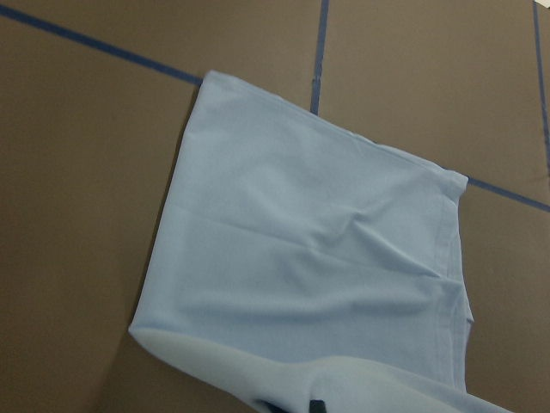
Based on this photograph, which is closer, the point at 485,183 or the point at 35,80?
the point at 35,80

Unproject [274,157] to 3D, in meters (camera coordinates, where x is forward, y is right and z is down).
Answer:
(0.420, -0.001, -0.053)

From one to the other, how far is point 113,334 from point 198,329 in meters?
0.069

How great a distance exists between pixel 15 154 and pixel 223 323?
0.226m

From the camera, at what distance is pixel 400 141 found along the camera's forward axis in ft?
1.626

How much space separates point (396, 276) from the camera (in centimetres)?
43.9

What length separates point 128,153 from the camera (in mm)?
365

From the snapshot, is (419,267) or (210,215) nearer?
(210,215)

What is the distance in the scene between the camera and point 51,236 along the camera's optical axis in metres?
0.324

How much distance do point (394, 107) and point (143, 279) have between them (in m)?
0.365

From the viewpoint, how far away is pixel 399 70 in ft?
1.735

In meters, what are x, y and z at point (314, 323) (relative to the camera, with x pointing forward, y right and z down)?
(0.388, 0.038, 0.112)

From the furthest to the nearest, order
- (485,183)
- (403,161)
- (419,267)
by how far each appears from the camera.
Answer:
1. (485,183)
2. (403,161)
3. (419,267)

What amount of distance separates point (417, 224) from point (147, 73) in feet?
1.106

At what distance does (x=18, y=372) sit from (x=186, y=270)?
0.470 ft

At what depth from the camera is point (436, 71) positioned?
0.557 metres

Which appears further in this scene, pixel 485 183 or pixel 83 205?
pixel 485 183

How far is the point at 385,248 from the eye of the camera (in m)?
0.443

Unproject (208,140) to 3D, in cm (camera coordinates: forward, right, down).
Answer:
(39.6, -6.6, -6.7)

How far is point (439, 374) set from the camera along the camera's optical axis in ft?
1.393

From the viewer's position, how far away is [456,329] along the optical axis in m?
0.450

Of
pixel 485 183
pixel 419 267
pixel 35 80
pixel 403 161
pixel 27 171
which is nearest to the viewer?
pixel 27 171

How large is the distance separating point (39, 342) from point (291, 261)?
22.2cm
